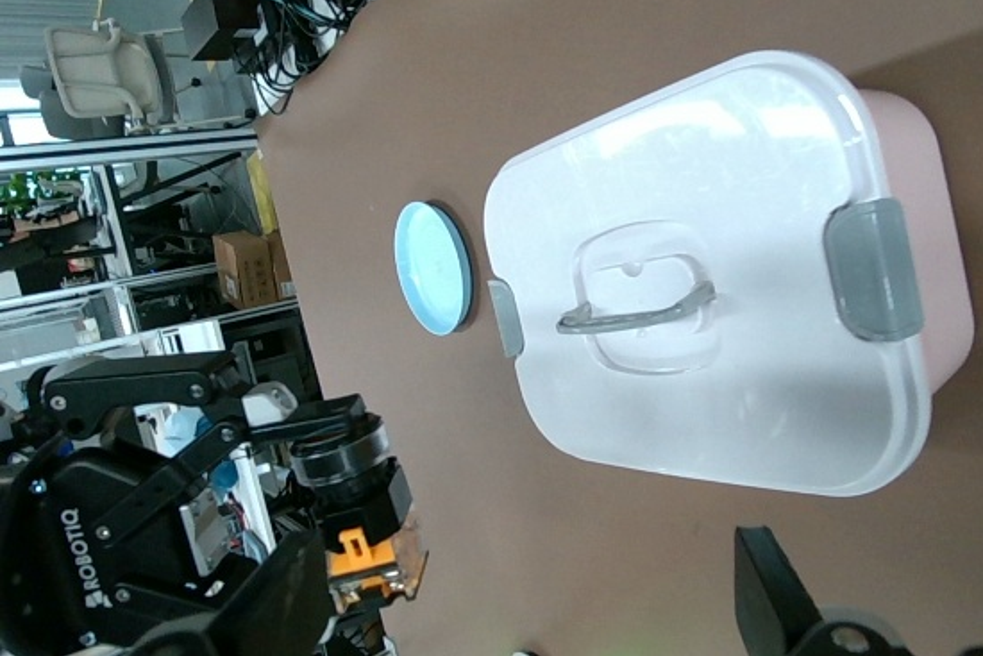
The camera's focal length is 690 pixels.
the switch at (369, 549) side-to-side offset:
63 mm left
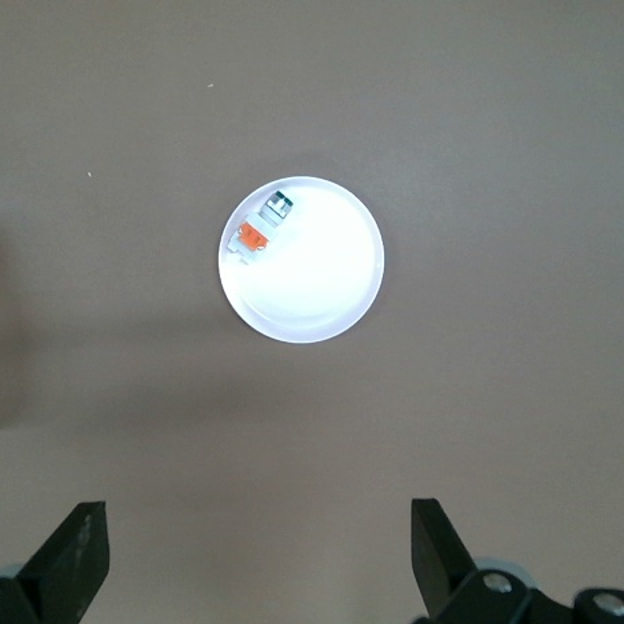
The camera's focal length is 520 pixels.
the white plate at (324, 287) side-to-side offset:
50 mm right
